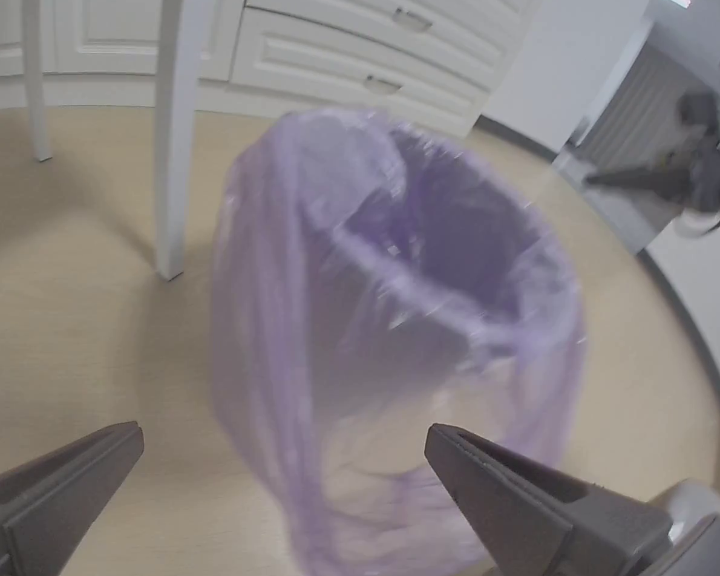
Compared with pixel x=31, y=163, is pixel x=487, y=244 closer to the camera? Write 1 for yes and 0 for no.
1
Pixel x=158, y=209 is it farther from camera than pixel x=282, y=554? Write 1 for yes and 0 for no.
1
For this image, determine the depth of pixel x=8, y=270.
Approximately 225 millimeters.
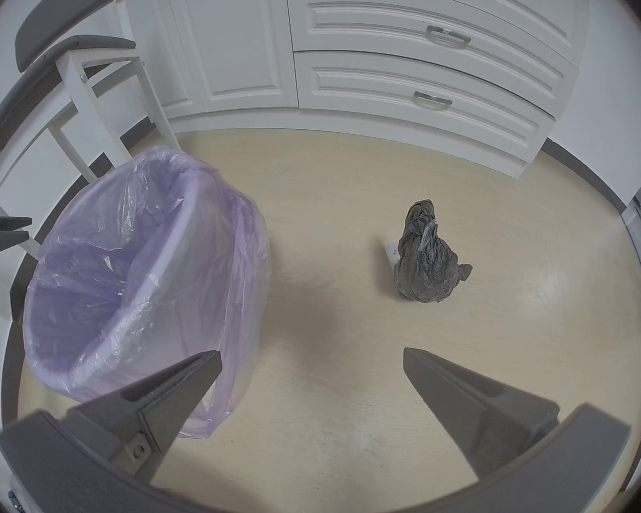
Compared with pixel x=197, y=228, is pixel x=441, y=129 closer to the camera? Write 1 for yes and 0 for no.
0
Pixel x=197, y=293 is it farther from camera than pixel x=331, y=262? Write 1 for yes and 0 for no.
0
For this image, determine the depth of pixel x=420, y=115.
Approximately 471 millimeters.
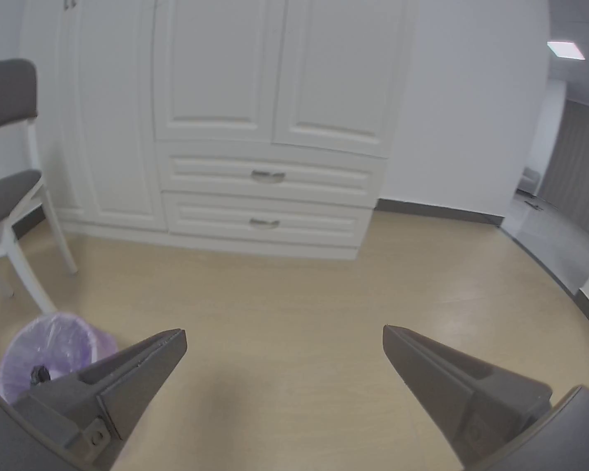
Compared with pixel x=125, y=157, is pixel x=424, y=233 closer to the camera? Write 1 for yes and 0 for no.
0
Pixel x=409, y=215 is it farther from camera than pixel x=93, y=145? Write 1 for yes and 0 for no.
1
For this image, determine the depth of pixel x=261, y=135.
Approximately 619 millimeters.
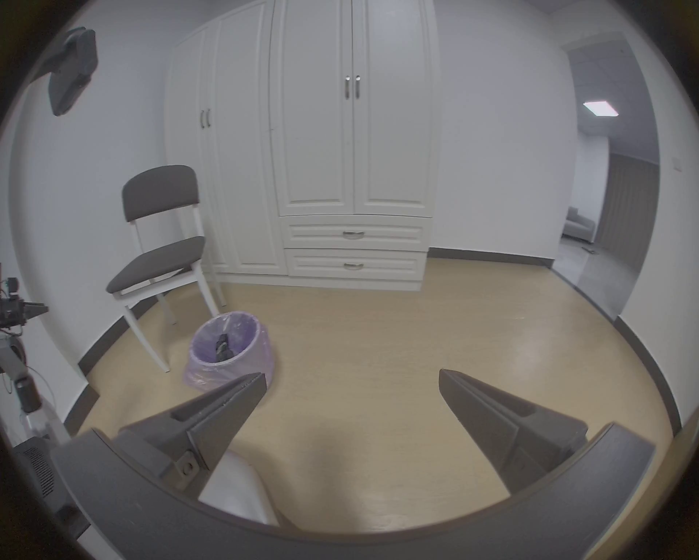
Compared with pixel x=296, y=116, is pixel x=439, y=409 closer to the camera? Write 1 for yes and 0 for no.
1
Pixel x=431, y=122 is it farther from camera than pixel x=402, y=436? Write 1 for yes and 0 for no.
1
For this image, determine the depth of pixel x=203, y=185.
Approximately 866 millimeters.
